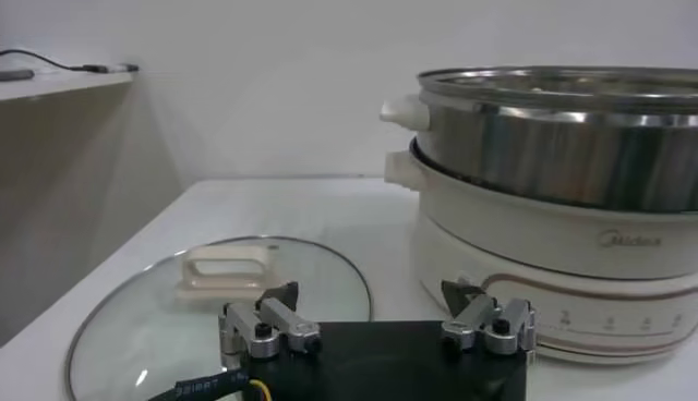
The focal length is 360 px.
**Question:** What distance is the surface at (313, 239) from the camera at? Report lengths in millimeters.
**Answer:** 507 millimetres

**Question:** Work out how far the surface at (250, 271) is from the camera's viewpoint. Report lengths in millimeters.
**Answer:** 373 millimetres

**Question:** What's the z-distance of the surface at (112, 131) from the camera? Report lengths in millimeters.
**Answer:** 712 millimetres

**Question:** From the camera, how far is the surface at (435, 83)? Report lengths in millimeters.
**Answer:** 300 millimetres

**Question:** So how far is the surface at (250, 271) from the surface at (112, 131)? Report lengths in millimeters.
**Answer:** 550 millimetres

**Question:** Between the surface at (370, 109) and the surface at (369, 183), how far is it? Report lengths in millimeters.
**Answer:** 141 millimetres

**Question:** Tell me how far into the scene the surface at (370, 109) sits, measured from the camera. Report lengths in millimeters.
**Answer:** 682 millimetres

